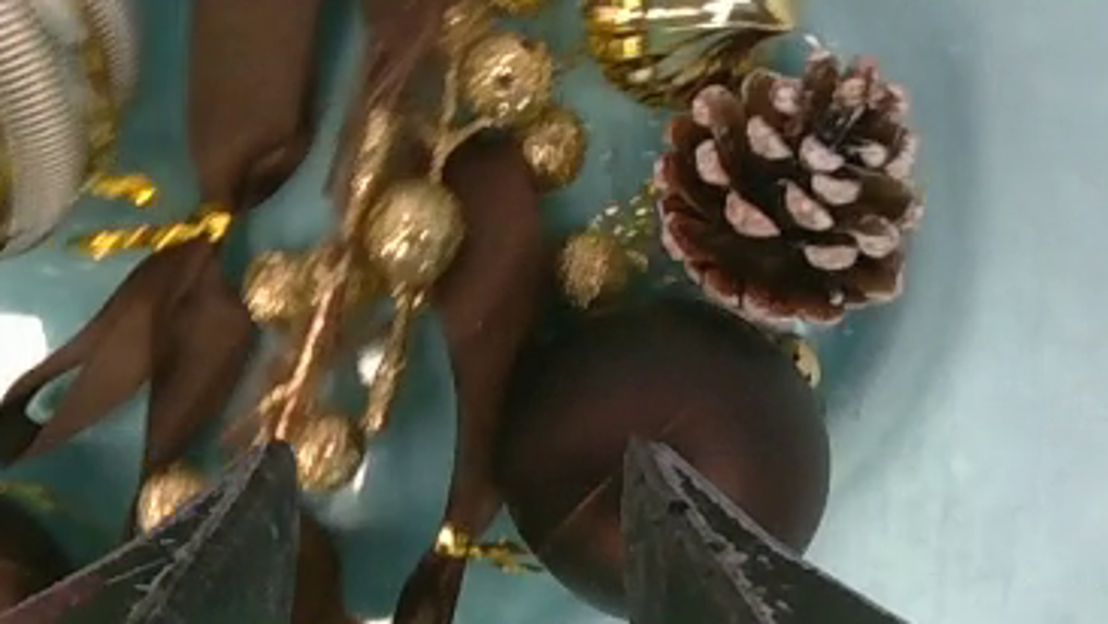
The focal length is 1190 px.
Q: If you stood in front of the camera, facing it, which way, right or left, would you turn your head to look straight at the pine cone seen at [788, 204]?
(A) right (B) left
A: (B)
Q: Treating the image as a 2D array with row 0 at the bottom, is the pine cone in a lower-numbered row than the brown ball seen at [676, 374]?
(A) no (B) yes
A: (A)
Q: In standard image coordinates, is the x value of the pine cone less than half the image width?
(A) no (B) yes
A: (A)
